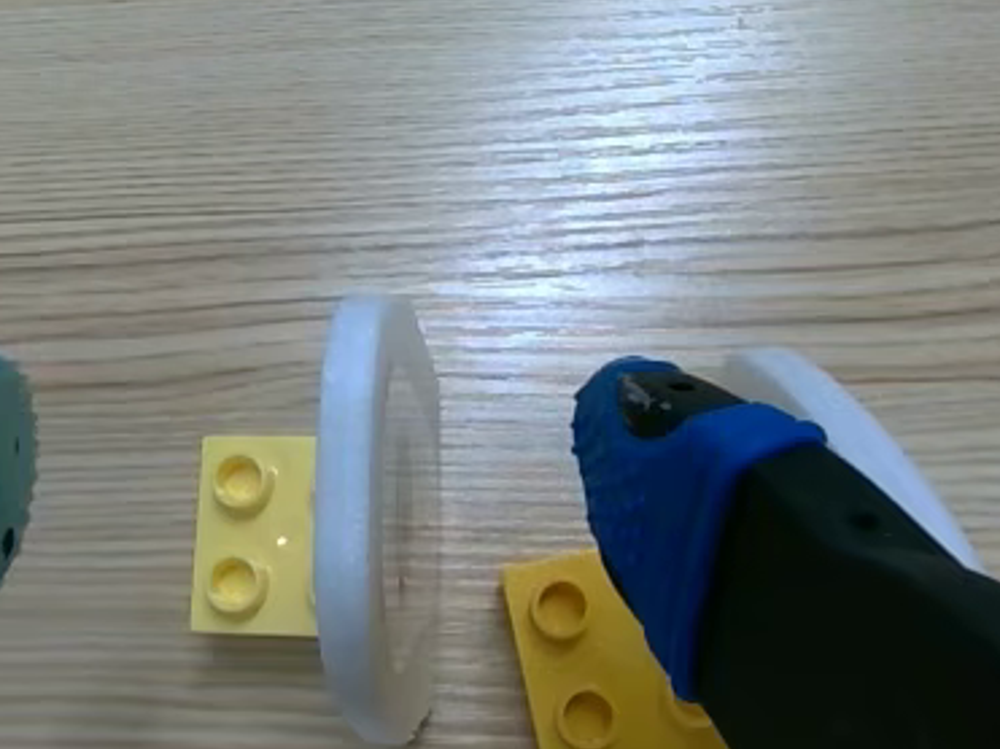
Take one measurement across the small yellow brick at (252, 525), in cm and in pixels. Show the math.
Real size ~ 3.2 cm
Edges: (252, 437), (252, 634)
Size in the image = 634 - 437 = 197 px
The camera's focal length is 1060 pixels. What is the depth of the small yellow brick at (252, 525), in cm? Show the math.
Distance from the camera = focal length * real size / size in the image = 1060 * 3.2 / 197 = 17.2 cm
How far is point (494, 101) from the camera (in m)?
0.22
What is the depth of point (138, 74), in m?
0.22
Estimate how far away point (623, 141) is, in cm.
21.4
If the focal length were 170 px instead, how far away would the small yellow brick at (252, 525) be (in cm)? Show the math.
Distance from the camera = focal length * real size / size in the image = 170 * 3.2 / 197 = 2.8 cm
